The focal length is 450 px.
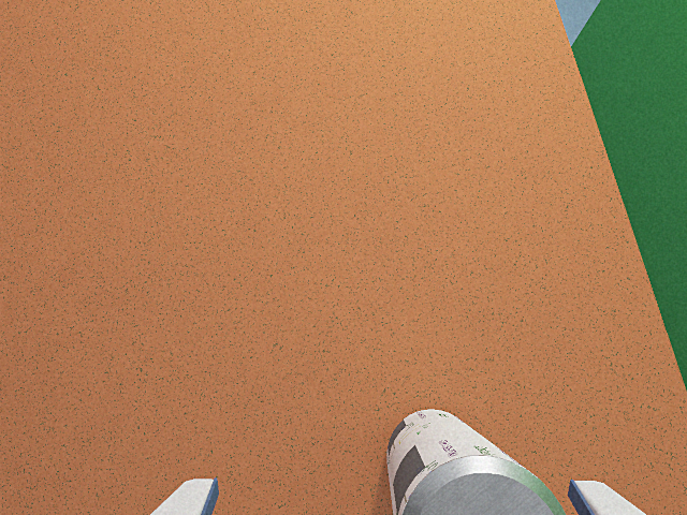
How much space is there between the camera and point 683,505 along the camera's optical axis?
0.25m

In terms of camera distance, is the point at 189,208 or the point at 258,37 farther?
the point at 258,37

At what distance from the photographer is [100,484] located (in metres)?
0.27

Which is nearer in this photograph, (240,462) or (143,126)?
(240,462)

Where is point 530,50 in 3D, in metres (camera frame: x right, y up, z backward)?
(0.131, 0.144, -0.314)

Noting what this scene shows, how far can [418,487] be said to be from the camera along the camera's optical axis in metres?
0.14

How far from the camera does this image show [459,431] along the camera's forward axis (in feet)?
0.61

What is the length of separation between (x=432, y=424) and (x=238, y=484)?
0.426 feet

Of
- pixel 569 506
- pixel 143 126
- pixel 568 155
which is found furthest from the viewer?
pixel 143 126

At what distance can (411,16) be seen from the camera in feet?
1.07

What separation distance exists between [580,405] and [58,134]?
391mm

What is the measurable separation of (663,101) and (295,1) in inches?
26.57

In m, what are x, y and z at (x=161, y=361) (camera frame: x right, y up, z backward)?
(-0.115, -0.066, -0.285)

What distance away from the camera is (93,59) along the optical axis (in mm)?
337

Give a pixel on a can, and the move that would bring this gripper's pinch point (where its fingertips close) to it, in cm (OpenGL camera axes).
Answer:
(458, 472), offset (2.4, -1.2, -3.3)

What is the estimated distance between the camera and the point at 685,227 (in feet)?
2.39

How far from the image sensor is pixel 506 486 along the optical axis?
0.446 feet

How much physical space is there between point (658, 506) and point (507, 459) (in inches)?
7.06
